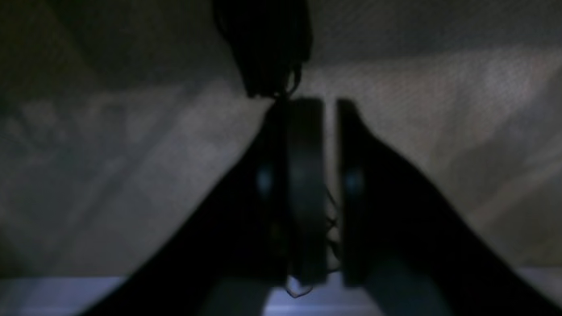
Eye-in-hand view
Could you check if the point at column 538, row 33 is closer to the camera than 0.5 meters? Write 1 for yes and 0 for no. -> 0
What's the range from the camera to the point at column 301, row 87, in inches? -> Roughly 30.0 inches from the viewpoint.
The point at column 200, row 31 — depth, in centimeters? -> Looks like 69.9 centimeters.
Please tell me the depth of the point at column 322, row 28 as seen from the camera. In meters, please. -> Its depth is about 0.679 meters.
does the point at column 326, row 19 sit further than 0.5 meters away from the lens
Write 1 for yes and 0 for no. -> 1
